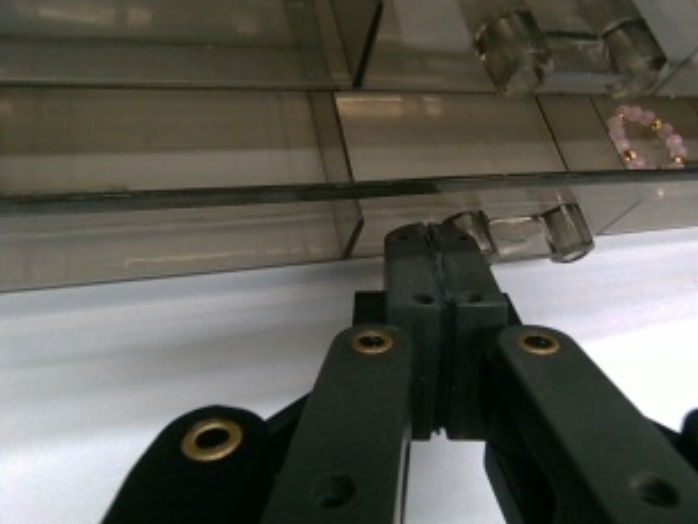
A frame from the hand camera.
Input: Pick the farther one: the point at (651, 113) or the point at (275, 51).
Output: the point at (651, 113)
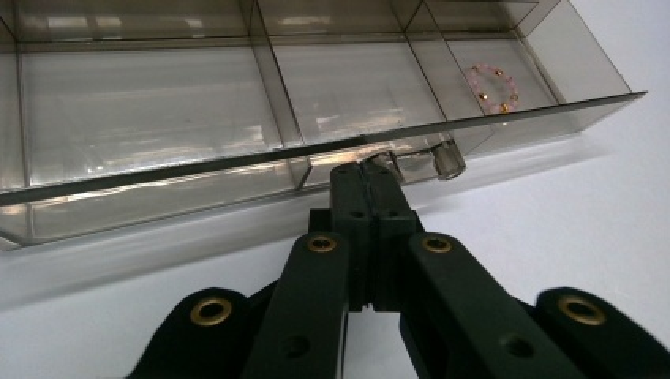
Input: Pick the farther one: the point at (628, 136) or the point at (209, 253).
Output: the point at (628, 136)
